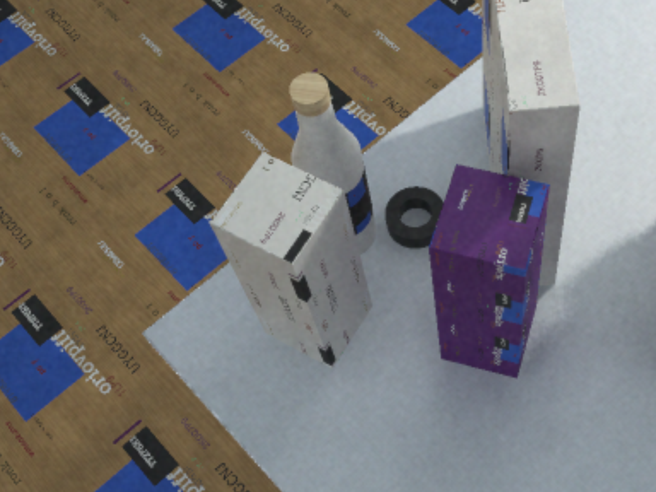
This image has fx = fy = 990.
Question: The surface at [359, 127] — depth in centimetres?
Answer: Roughly 185.3 centimetres from the viewpoint.

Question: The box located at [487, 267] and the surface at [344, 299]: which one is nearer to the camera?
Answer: The nearer one is the box located at [487, 267].

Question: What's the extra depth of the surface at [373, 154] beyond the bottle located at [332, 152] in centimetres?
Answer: by 19.2 centimetres

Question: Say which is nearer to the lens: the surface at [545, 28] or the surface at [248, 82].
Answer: The surface at [545, 28], by the look of it.

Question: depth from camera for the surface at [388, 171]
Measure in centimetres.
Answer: Looks like 99.3 centimetres.

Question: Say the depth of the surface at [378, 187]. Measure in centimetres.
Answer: It's about 98.6 centimetres away.

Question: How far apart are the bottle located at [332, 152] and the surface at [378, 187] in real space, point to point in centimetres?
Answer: I get 18.0 centimetres.

